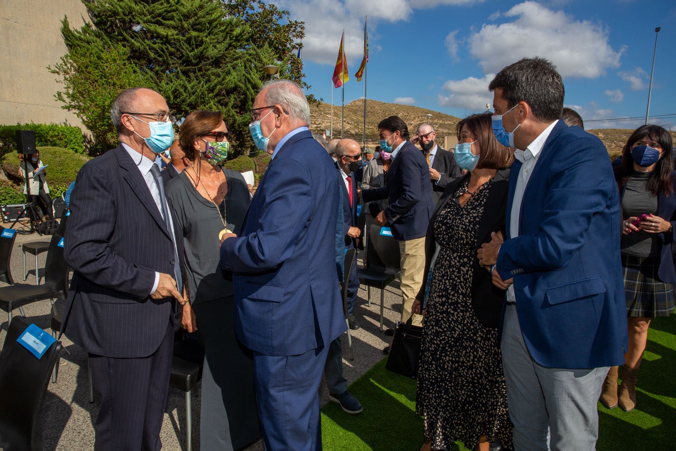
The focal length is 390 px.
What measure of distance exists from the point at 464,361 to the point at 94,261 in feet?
6.57

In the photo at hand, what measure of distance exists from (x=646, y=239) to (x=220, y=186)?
3.25 meters

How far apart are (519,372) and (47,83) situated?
20.1 meters

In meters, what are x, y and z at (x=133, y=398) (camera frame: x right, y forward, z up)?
(-1.01, 1.92, -0.85)

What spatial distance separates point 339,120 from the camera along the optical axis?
2603 inches

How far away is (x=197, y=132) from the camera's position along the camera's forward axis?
2688mm

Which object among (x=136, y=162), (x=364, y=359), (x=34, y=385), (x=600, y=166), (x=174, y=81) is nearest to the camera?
(x=600, y=166)

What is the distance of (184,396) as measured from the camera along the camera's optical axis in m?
3.27

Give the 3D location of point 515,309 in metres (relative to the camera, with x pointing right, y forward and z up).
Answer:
(0.81, 1.77, -0.38)

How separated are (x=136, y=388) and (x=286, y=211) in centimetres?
121

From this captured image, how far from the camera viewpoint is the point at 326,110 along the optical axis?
244 ft

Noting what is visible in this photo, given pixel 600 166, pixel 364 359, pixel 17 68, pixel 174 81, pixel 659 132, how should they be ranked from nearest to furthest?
1. pixel 600 166
2. pixel 659 132
3. pixel 364 359
4. pixel 17 68
5. pixel 174 81

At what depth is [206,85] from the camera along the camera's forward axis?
71.1ft

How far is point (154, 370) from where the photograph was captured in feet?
6.88

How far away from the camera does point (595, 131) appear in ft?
191

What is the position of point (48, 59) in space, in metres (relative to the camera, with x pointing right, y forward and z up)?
(-11.85, 15.99, 6.77)

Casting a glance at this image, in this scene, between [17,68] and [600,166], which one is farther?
[17,68]

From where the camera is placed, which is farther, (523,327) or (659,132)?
(659,132)

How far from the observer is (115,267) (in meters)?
1.78

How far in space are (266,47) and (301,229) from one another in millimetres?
23403

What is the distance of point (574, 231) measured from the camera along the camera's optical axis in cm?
137

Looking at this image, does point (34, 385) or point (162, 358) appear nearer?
point (34, 385)

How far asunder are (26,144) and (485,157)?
1100cm
